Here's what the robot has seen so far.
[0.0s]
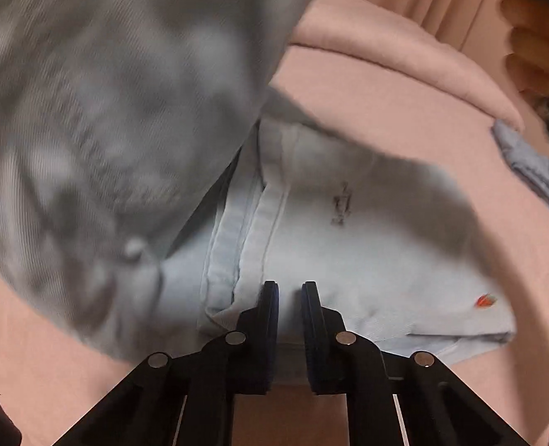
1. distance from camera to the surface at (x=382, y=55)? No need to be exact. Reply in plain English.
Roughly 391 millimetres from the viewpoint.
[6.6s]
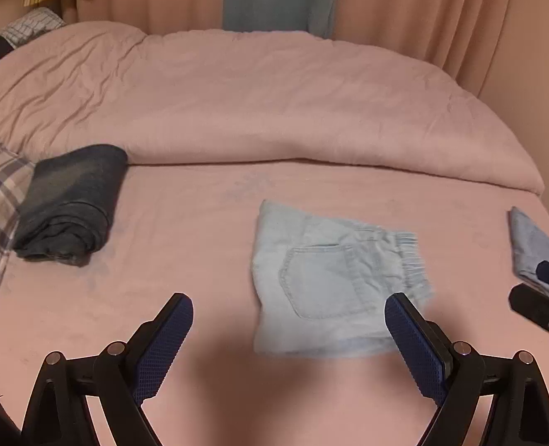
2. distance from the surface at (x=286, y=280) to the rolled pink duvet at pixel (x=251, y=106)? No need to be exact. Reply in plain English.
I'd say 309 millimetres.
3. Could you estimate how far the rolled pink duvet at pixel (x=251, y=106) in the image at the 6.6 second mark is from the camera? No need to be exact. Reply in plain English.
428 millimetres.
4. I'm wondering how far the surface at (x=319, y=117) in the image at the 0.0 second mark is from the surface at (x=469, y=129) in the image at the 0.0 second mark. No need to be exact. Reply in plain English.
Around 347 millimetres, point to point.
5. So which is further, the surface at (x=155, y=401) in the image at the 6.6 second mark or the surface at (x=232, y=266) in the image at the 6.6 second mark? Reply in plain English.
That would be the surface at (x=232, y=266) in the image at the 6.6 second mark.
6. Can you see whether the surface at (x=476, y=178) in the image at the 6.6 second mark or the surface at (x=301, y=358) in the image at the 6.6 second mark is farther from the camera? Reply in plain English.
the surface at (x=476, y=178) in the image at the 6.6 second mark
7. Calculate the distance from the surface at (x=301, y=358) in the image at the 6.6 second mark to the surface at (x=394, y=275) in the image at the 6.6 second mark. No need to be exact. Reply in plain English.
It comes to 173 millimetres.
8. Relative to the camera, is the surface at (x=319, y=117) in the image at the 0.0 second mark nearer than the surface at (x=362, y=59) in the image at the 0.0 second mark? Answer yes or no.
Yes.
